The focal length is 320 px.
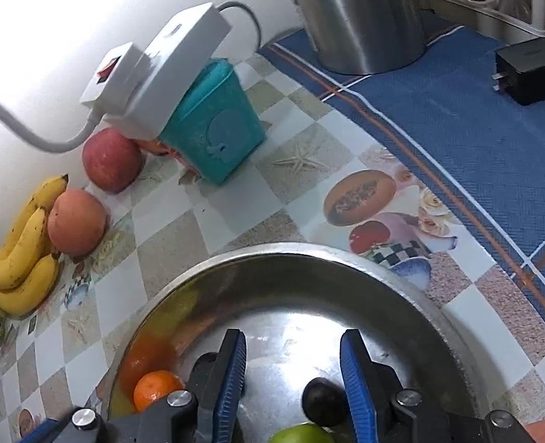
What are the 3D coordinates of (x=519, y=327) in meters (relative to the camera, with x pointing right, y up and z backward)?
(0.134, -0.054, -0.128)

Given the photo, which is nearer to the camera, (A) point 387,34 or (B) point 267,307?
(B) point 267,307

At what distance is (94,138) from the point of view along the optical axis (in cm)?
33.1

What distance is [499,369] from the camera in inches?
4.84

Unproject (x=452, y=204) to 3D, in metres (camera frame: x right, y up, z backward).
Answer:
(0.116, 0.014, -0.183)

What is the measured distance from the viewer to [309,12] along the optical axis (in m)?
0.263

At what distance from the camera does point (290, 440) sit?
0.123 meters

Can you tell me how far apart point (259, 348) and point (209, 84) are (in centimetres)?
18.8

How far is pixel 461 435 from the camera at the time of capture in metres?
0.055

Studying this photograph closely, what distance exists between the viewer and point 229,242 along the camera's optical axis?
24.0 centimetres

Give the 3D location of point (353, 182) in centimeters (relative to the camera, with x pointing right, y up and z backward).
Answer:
(5.7, 2.8, -22.2)

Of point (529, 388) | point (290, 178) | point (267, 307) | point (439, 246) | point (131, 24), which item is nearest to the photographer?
point (529, 388)

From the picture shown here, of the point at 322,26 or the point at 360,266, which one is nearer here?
the point at 360,266

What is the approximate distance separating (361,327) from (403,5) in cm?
28.2

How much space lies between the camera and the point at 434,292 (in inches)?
6.33

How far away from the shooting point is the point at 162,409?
0.227 feet

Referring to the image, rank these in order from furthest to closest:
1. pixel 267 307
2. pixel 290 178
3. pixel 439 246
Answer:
pixel 290 178 > pixel 267 307 > pixel 439 246

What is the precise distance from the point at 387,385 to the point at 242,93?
0.234 m

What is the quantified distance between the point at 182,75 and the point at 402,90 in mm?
187

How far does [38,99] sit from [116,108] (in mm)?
259

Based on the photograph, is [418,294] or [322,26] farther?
[322,26]

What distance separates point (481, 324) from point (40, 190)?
45.3 centimetres

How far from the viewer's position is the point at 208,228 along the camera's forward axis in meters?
0.258
